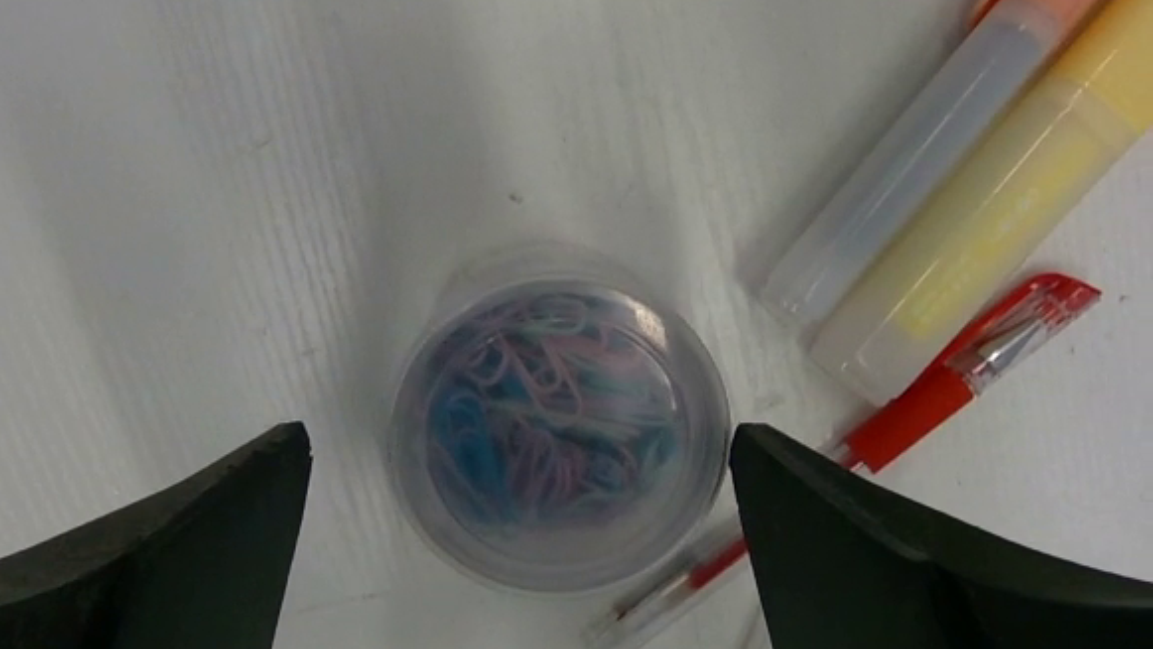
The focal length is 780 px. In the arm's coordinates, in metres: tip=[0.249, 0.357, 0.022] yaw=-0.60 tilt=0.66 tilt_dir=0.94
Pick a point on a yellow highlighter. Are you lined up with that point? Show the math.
Yellow highlighter: pixel (1088, 110)
Going straight down, the gripper lands at: (517, 447)
Gap right in the image ≈ 0.119 m
Gap up in the image ≈ 0.063 m
Image right, in the arm's axes = (cos(yaw), sin(yaw)) = (cos(-0.60), sin(-0.60)) = (0.825, -0.565)
Image up, in the arm's axes = (-sin(yaw), cos(yaw)) = (0.565, 0.825)
Move = gap right × image right + gap up × image up = 0.119 × (0.825, -0.565) + 0.063 × (0.565, 0.825) = (0.134, -0.015) m
Goal = tip + move = (0.249, 0.357) + (0.134, -0.015) = (0.383, 0.342) m
Length of the move = √(0.134² + (-0.015)²) = 0.135 m
Lined up (within 0.02 m)? 0.135 ≥ 0.02, so no
